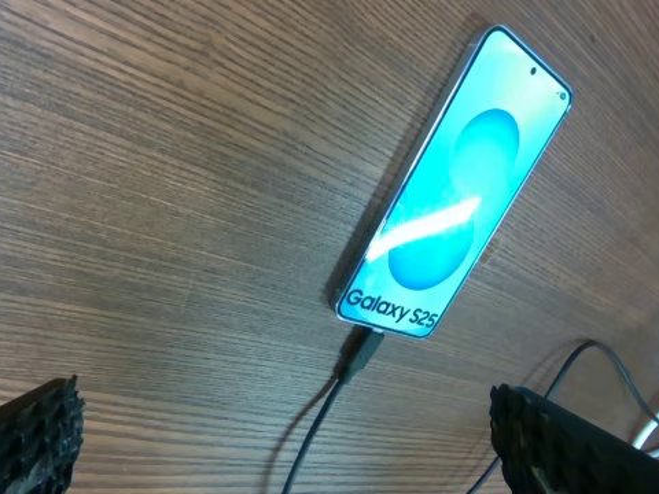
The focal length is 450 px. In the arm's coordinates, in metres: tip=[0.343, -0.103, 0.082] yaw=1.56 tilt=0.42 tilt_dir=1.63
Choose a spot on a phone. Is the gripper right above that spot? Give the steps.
Phone: at (501, 109)
Going straight down, the gripper lands at: (195, 239)
Error right in the picture ~ 0.141 m
Error up in the picture ~ 0.046 m
Picture right, in the arm's axes = (cos(yaw), sin(yaw)) = (cos(1.56), sin(1.56)) = (0.011, 1.000)
Picture up, in the arm's axes = (-sin(yaw), cos(yaw)) = (-1.000, 0.011)
Move = error right * picture right + error up * picture up = 0.141 * (0.011, 1.000) + 0.046 * (-1.000, 0.011) = (-0.044, 0.142) m
Target = tip + move = (0.343, -0.103) + (-0.044, 0.142) = (0.299, 0.039) m
Length of the move = sqrt((-0.044)**2 + 0.142**2) = 0.149 m
Lined up (within 0.02 m)? 0.149 >= 0.02, so no
